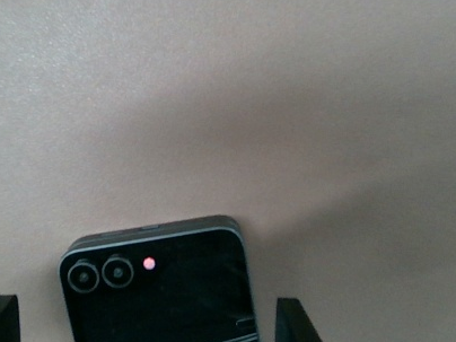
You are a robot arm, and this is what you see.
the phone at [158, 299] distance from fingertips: 0.5 centimeters
